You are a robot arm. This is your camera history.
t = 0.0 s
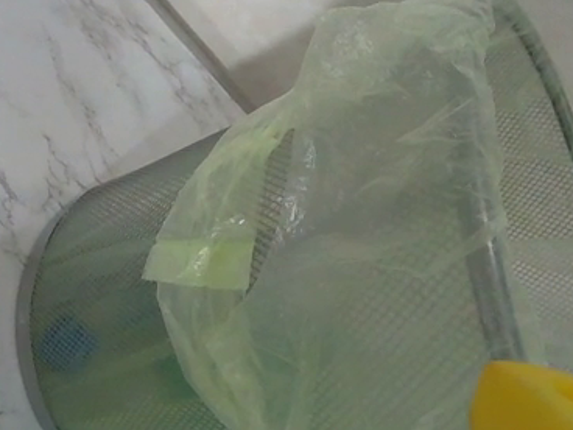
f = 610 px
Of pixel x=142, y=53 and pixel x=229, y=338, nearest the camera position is pixel x=229, y=338.
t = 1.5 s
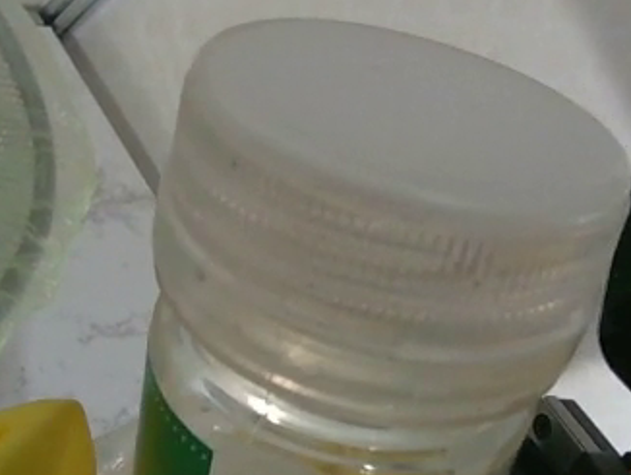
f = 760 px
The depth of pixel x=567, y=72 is 689 millimeters.
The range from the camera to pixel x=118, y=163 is 810 millimeters.
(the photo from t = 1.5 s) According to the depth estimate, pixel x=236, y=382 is 75 millimeters from the camera.
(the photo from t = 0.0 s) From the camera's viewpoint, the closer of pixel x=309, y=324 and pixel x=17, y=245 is pixel x=309, y=324.
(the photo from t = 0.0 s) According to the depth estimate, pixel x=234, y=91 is 606 millimeters from the camera.
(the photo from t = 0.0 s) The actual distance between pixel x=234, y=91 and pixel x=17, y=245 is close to 304 millimeters.
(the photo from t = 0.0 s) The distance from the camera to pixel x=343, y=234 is 196 millimeters.
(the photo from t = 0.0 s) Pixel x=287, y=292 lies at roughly 209 millimeters from the camera.
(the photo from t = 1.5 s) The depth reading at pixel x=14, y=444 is 81 millimeters.
